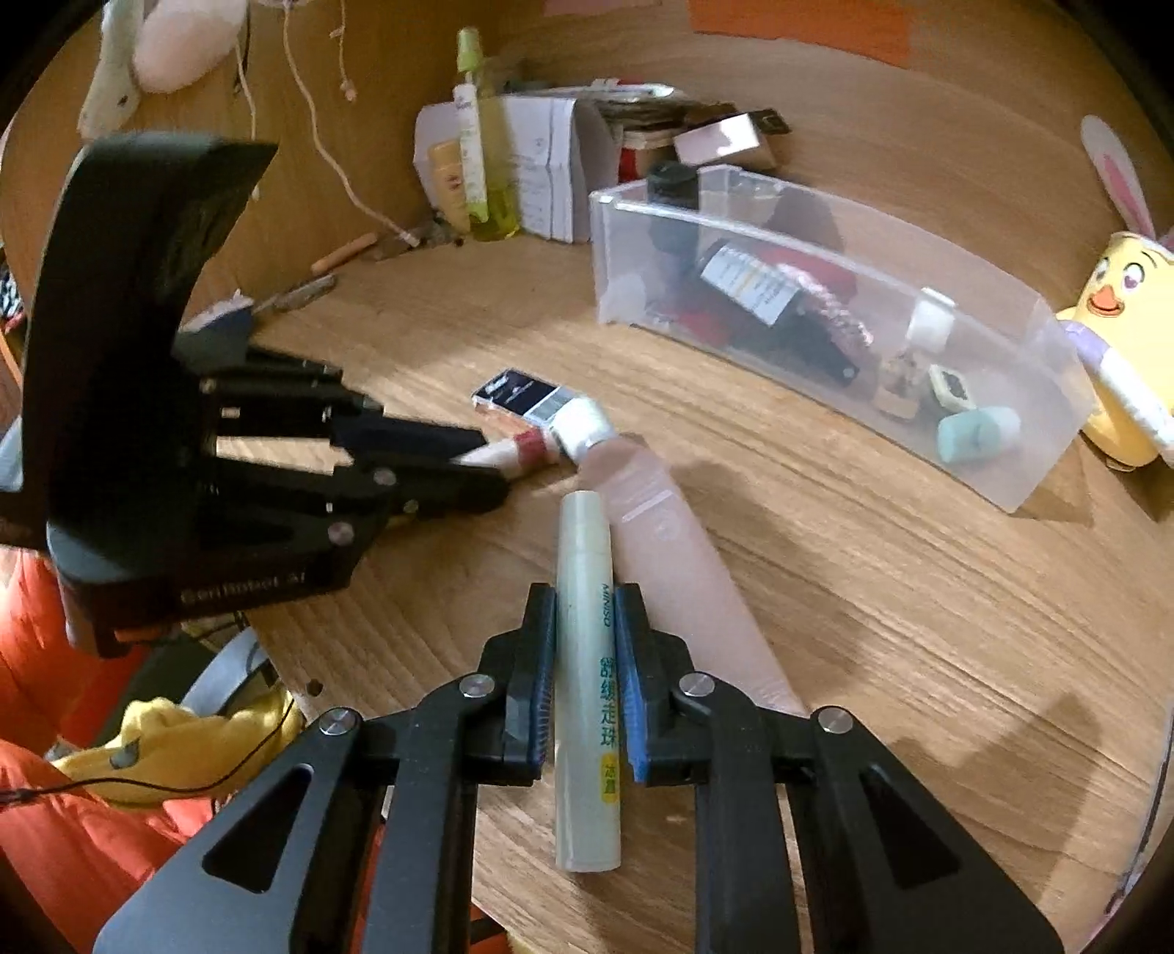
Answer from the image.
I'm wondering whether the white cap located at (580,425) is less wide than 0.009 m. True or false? false
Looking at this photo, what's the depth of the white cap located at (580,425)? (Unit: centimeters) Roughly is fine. Roughly 17 cm from the viewpoint.
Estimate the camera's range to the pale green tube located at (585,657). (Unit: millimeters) Maybe 106 mm.
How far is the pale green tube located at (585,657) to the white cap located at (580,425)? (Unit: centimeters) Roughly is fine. Close to 9 cm.
